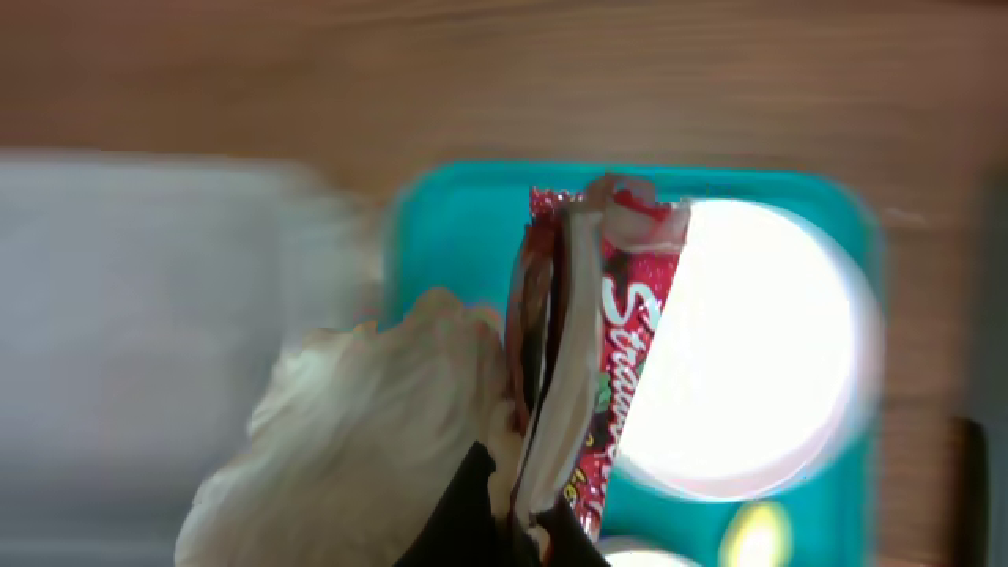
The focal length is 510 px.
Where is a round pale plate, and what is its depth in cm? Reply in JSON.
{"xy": [758, 388], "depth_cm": 33.2}
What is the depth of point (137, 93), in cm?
34.7
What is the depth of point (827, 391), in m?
0.33
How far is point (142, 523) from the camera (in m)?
0.34
